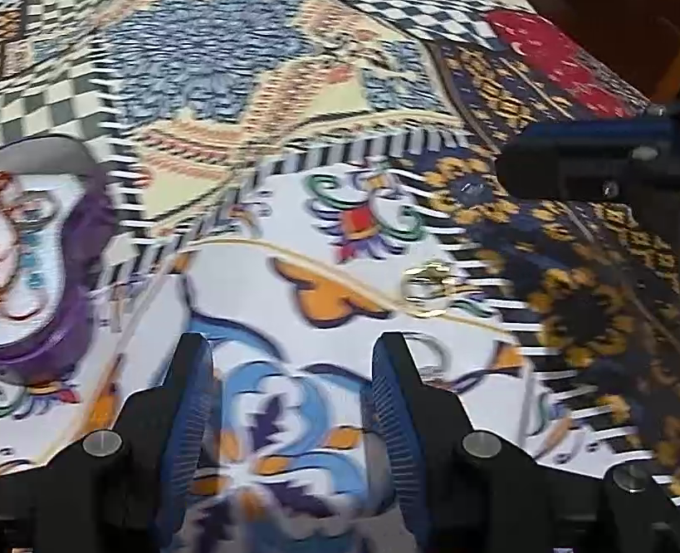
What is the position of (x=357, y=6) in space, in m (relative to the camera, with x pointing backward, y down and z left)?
(-0.311, -0.181, -0.015)

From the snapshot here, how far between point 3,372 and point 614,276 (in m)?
0.248

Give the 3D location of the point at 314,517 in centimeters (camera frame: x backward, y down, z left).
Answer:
(-12.6, 6.5, 0.6)

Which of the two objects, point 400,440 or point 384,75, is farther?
point 384,75

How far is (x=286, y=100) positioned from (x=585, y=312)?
0.162 m

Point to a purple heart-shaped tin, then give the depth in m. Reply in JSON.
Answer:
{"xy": [18, 256], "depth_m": 0.168}

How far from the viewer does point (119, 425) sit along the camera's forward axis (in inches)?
3.36

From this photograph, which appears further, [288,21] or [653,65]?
[653,65]

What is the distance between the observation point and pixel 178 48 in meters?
0.257

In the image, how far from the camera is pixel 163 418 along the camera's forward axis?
8.8 centimetres

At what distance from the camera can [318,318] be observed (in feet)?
0.530

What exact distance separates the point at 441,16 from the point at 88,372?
30.0 centimetres

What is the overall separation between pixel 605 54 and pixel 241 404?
2062 millimetres

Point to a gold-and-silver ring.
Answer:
(425, 283)

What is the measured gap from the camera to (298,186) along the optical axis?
19.0 cm

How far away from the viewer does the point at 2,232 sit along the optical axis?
6.74 inches

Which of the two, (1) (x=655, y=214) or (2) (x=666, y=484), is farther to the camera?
(2) (x=666, y=484)

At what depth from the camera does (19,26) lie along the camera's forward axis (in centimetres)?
31.5

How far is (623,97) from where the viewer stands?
0.967 ft
